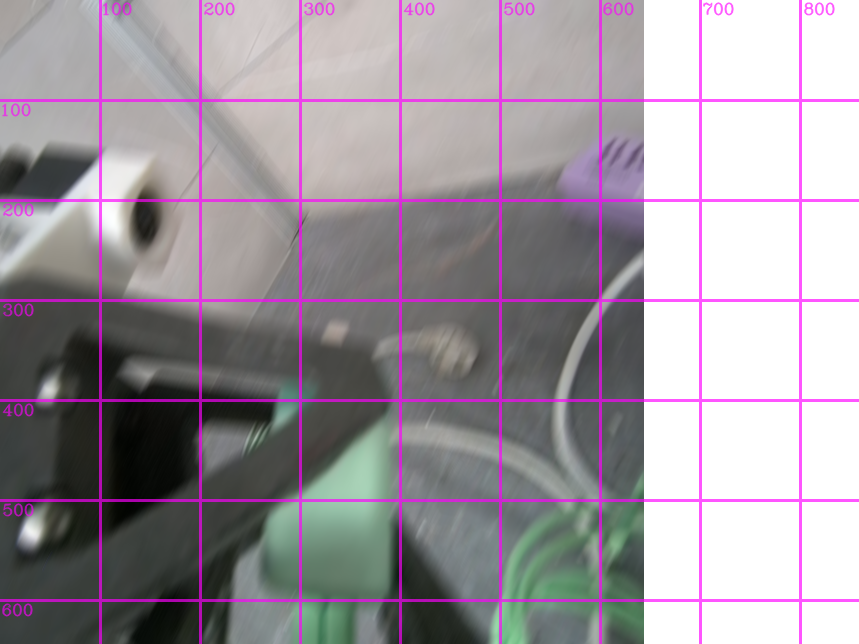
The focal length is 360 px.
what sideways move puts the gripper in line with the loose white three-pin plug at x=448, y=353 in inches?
4.7 in to the right

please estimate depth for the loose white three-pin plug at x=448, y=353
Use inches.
approx. 11.7 in

